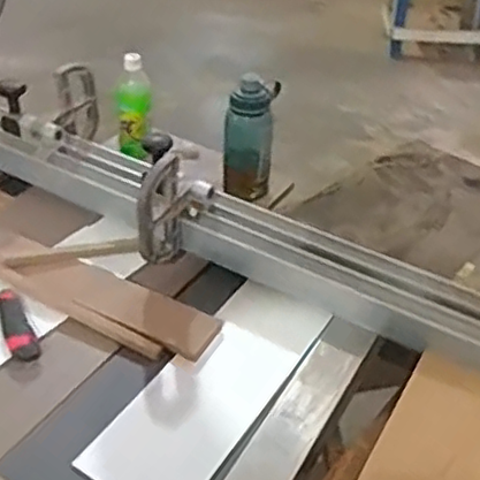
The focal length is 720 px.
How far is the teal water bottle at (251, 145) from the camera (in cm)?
128.8
